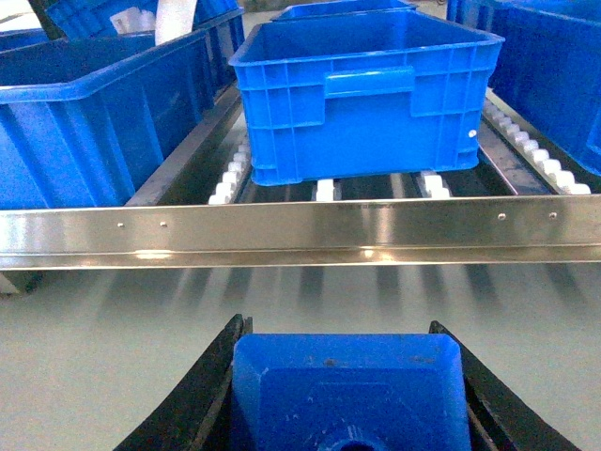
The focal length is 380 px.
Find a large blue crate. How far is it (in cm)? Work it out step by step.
Position in the image: (382, 98)
Endpoints: (243, 105), (485, 85)
Apparent size = √((485 - 243)² + (105 - 85)²) = 243 px
Actual size ≈ 29.5 cm
Depth = focal length × actual size / apparent size = 380 × 29.5 / 243 = 46.1 cm
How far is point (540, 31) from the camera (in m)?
0.60
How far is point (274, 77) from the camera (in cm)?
43.7
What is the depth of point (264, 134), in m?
0.48
